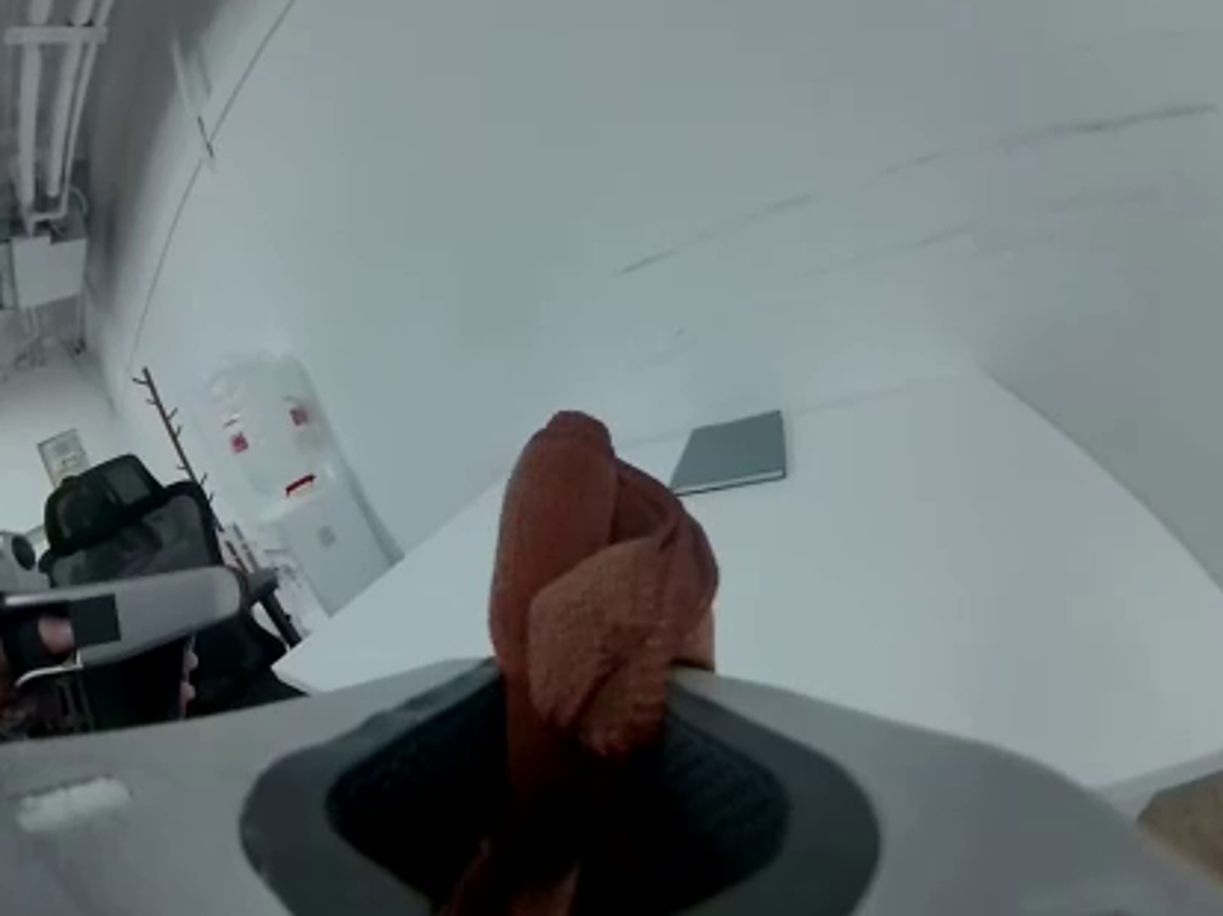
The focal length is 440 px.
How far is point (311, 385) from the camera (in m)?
1.386
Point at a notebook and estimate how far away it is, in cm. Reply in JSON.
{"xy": [731, 450], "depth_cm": 64.1}
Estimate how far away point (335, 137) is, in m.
0.950
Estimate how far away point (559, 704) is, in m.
0.087
